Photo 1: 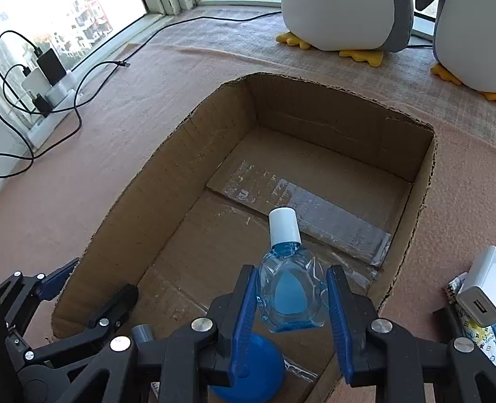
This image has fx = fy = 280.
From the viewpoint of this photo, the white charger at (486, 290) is 4.3in away.
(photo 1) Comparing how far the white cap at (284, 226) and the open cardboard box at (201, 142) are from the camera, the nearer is the white cap.
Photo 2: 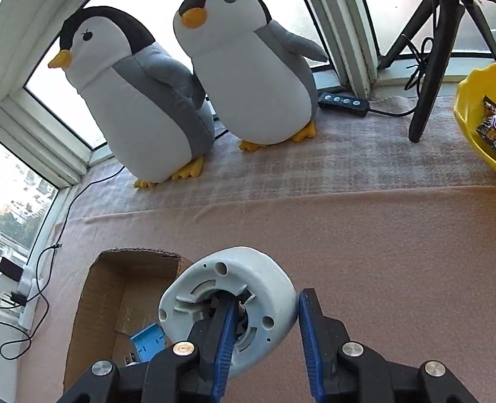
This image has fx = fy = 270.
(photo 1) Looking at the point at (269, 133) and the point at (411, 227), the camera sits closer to the point at (411, 227).
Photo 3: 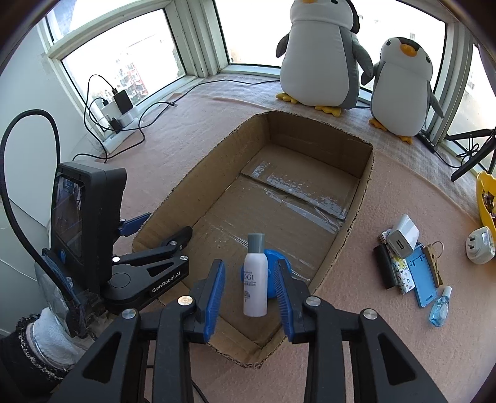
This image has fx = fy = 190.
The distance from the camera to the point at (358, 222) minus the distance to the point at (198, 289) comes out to 4.8in.
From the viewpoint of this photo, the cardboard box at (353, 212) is 6.3in away.
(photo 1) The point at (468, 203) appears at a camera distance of 6.7in.
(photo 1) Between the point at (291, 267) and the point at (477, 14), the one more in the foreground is the point at (291, 267).
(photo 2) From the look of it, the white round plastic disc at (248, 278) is 4.0in from the camera.
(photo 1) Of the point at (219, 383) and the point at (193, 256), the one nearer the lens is the point at (219, 383).
